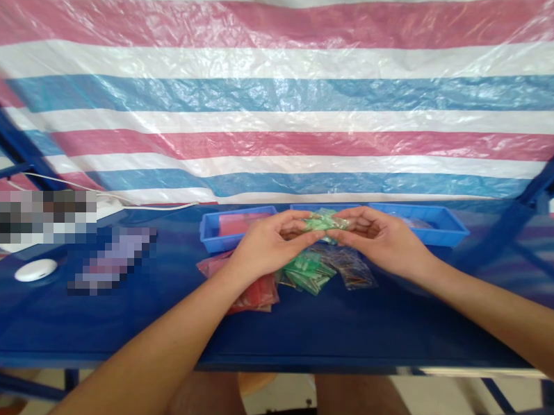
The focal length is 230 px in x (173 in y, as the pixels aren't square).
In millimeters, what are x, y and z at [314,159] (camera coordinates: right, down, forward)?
(92, -156, 540)

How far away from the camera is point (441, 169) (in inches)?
21.65

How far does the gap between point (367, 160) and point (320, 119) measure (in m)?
0.18

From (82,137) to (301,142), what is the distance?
50.6 cm

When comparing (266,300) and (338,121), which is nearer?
(266,300)

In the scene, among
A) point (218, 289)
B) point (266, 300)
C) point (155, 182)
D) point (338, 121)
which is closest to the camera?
point (218, 289)

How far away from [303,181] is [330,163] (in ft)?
0.28

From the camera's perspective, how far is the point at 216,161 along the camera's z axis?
0.53 m

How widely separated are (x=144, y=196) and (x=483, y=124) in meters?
0.83

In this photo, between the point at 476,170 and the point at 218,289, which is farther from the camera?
the point at 476,170

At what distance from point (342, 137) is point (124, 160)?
526 millimetres

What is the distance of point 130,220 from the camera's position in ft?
2.05

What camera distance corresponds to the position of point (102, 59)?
36.7 cm

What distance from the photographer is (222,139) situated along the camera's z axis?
0.50 metres

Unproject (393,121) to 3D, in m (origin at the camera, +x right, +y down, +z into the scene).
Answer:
(0.257, -0.252, 0.486)

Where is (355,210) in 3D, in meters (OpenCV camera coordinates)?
(0.114, 0.005, 0.328)

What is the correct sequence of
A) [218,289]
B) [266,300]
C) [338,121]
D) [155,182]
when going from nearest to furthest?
[218,289], [266,300], [338,121], [155,182]

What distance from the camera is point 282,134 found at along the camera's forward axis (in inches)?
19.43

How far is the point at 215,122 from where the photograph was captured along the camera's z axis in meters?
0.47

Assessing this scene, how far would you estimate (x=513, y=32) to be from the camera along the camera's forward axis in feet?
1.16

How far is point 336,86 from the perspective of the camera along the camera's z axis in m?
0.44

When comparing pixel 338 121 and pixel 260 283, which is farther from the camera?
pixel 338 121

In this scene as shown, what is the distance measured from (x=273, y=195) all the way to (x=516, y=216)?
600mm
